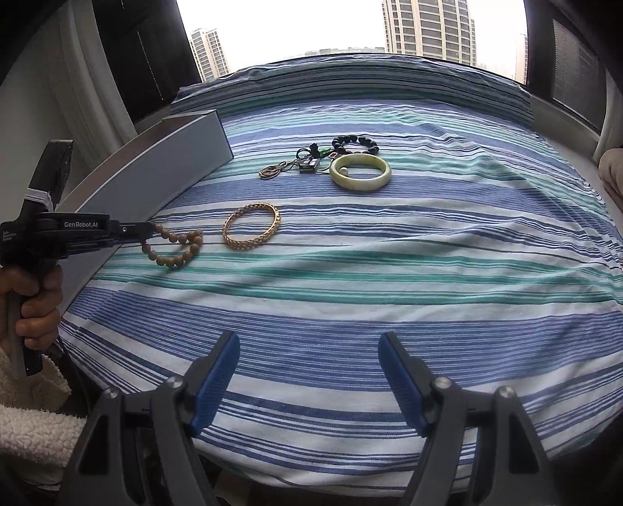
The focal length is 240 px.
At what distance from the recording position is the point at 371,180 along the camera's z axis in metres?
0.255

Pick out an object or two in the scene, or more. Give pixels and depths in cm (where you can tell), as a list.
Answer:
- gold bangle [251,225]
- brown wooden bead bracelet [178,250]
- open white box [156,175]: 29.4 cm
- black bead bracelet [361,140]
- pale green jade bangle [360,172]

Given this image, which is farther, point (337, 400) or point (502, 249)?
point (502, 249)

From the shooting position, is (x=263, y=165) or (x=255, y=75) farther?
(x=255, y=75)

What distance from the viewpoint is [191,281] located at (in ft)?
0.738

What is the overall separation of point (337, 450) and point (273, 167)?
34.6 cm

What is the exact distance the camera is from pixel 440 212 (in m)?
0.223

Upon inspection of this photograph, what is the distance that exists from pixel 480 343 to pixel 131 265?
39.5 cm

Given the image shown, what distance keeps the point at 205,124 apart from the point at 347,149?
231 mm

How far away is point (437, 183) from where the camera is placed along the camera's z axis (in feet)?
0.842

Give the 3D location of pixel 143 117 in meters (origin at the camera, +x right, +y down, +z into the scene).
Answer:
(-0.683, -0.627, 0.669)

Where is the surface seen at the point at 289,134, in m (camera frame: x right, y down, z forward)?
(-0.036, -0.259, 0.409)

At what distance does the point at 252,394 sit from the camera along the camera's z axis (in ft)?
0.495

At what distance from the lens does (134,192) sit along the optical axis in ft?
0.912

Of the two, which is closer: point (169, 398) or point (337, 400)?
point (169, 398)

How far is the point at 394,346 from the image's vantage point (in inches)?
3.86

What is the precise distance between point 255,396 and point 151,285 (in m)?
0.179

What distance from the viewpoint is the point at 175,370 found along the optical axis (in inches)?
6.60
